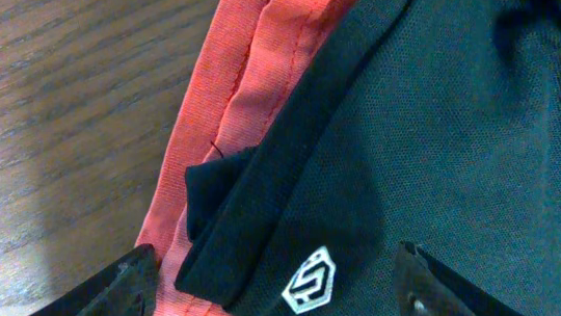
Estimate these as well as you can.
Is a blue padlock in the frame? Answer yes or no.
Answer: No.
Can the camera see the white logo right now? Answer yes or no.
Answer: Yes.
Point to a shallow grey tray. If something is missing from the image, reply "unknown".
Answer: unknown
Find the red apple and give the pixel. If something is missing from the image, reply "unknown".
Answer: unknown
